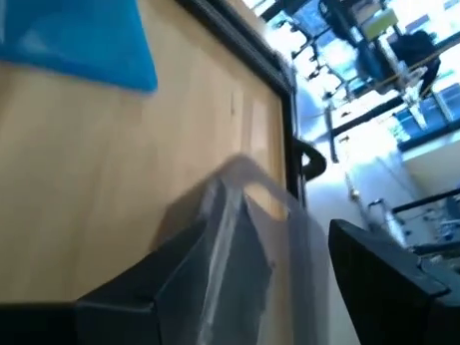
(1) Horizontal alignment with the blue case near (x=74, y=35) requires moving which way, left or right?
Solution: left
(2) How far vertically does the blue case near (x=74, y=35) sit from the gripper's forward line, in the gripper's own frame in centimeters?
Solution: up by 7.2
(3) camera to the blue case near (x=74, y=35) distance pls
Give it in centimeters.
Solution: 26.9
